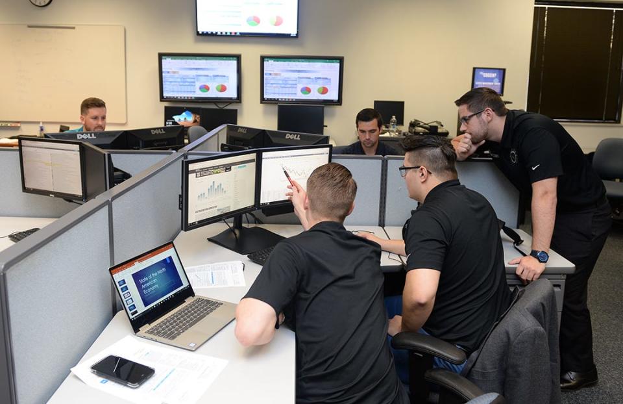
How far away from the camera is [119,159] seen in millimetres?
2674

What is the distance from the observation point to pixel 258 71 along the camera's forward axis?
18.1ft

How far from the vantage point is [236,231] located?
98.6 inches

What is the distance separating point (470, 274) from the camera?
1.79 metres

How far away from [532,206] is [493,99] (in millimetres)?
508

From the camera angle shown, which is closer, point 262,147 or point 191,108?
point 262,147

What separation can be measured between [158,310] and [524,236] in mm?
1898

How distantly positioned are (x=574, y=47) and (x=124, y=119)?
16.3 feet

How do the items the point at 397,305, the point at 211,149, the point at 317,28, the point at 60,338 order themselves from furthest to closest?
the point at 317,28, the point at 211,149, the point at 397,305, the point at 60,338

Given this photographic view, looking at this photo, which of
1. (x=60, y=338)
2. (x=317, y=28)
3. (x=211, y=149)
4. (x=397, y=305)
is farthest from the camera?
(x=317, y=28)

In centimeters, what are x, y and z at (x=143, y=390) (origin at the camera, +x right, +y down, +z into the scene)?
(-40, 45, 129)

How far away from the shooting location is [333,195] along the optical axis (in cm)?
156

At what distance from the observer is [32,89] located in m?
5.45

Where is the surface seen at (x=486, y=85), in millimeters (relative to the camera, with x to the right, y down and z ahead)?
(1813, -1207, 5613)

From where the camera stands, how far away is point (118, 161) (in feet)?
8.78

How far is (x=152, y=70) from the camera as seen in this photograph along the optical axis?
549 centimetres

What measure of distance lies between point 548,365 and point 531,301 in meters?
0.19

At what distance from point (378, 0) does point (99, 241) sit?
4.62 meters

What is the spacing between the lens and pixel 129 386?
4.29 ft

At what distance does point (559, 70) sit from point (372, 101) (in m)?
2.29

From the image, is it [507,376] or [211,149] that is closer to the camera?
[507,376]

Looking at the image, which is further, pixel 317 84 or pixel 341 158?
pixel 317 84

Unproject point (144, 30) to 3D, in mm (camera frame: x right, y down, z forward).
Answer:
(-1677, -1716, 5434)
